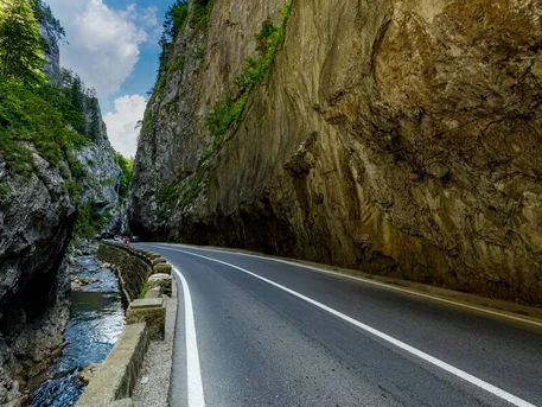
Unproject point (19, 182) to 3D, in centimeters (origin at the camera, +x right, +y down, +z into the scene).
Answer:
(-815, -71, 1147)

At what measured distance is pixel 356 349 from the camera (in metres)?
4.74

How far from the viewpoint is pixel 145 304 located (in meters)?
5.77

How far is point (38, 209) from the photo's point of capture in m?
12.3

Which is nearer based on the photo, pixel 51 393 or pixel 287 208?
pixel 51 393

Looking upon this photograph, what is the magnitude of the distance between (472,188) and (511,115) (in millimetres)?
1963

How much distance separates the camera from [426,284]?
30.0 feet

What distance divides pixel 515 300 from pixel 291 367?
18.0 feet

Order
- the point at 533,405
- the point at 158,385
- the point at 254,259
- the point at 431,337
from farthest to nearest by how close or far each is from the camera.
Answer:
the point at 254,259
the point at 431,337
the point at 158,385
the point at 533,405

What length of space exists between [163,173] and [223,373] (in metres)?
50.8

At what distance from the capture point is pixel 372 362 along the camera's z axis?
4.27 m

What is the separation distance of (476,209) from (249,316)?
570 cm

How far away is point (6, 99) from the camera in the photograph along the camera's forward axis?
44.4 feet

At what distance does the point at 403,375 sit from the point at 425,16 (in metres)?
6.21

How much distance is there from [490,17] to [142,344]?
7.40 metres

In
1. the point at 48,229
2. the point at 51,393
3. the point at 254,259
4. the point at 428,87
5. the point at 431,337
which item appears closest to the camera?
the point at 431,337

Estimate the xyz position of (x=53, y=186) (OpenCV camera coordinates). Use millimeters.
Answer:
(-8397, -661, 13606)

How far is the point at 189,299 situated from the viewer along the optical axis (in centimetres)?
924

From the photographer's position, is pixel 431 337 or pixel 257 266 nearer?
pixel 431 337

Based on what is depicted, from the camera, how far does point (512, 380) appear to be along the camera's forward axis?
3.54 m

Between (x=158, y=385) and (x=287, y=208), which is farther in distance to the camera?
(x=287, y=208)

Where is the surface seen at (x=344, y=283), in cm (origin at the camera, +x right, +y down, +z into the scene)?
(227, 242, 1014)

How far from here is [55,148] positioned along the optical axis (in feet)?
48.7
